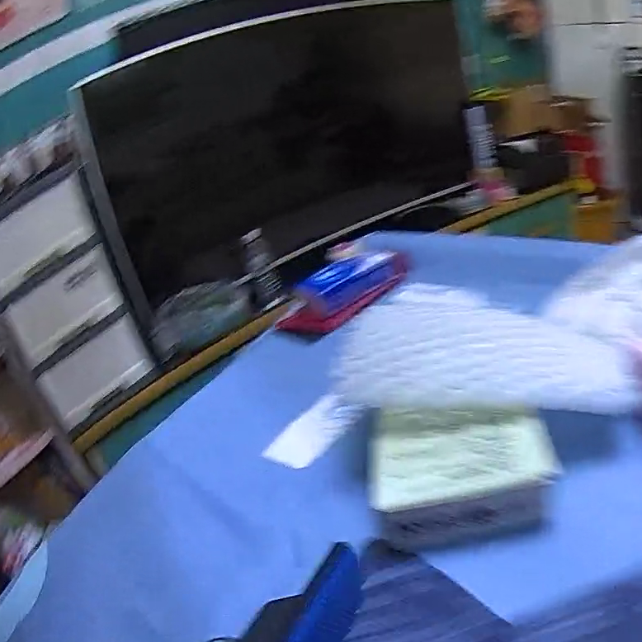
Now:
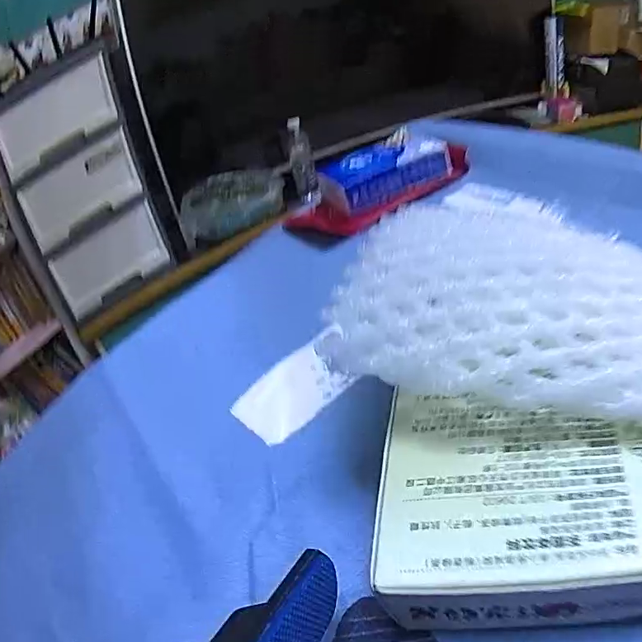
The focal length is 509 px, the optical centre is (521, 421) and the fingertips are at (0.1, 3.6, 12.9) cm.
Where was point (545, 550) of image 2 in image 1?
[469, 477]
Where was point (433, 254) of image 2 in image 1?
[391, 333]
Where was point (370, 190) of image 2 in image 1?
[339, 295]
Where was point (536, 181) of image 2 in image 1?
[463, 274]
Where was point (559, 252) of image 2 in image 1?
[464, 322]
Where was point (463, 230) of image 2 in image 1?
[409, 317]
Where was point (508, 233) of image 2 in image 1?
[437, 314]
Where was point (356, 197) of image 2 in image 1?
[330, 301]
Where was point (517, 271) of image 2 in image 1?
[439, 336]
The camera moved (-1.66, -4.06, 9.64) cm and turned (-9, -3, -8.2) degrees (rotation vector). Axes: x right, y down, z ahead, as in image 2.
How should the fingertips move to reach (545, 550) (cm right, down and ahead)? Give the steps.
Match in image 1: (469, 477)
Lens distortion: small
Corrected for the turn = (469, 477) rotated by (9, 3, 8.2) degrees = (494, 391)
Disparity in y = 391 - 550 = -159 px
Pixels from centre = 391 - 421 = -30 px
Depth = (focal length * move down - pixels from centre * move ahead) / disparity = (509 * (-4.06) - (-30) * 9.64) / (-159) = (-2066.54 - (-289.2)) / (-159) = -1777.34 / (-159) = 11.2 cm
Right of the camera = (x - centre x) * depth / focal length = (545 - 521) * 11.2 / 509 = 0.5 cm
Down from the camera = (y - centre y) * depth / focal length = (550 - 421) * 11.2 / 509 = 2.8 cm
Offset = (right, down, depth) - fingertips = (0.5, 2.8, 11.2) - (0.1, 3.6, 12.9) = (0.4, -0.8, -1.7) cm
Between the fingers? maybe
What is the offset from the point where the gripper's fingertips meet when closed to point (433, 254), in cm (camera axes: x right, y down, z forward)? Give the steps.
Match in image 1: (391, 333)
Lens distortion: too large to triangulate
Depth: about 14.2 cm
Right of the camera: about -2.6 cm
Down from the camera: about -4.9 cm
Offset = (right, down, depth) - fingertips = (-2.6, -4.9, 14.2) - (0.1, 3.6, 12.9) = (-2.7, -8.5, 1.3) cm
Between the fingers? no
